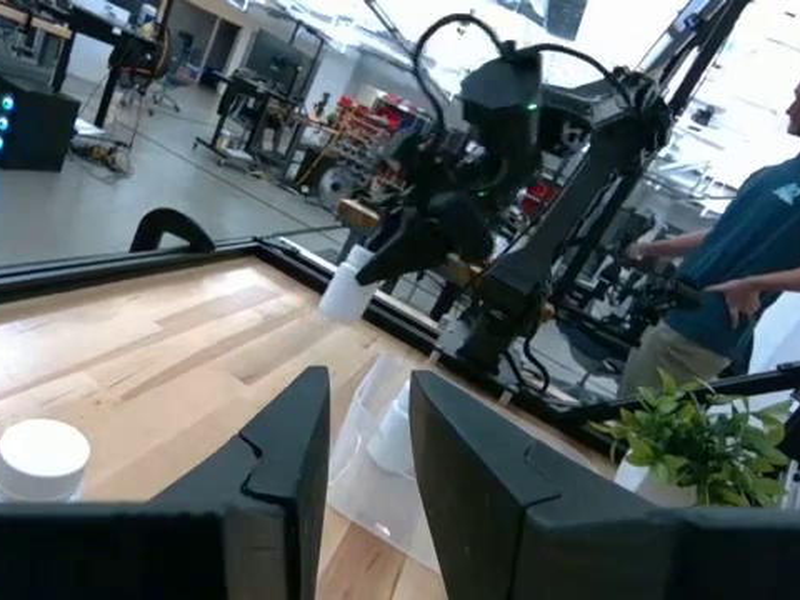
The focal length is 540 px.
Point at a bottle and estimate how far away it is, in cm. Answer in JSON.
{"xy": [345, 292], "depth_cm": 52.1}
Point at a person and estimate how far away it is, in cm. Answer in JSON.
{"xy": [790, 199], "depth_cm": 135.6}
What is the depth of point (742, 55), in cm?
368.2
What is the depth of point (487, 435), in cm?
7.5
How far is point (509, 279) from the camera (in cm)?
69.9
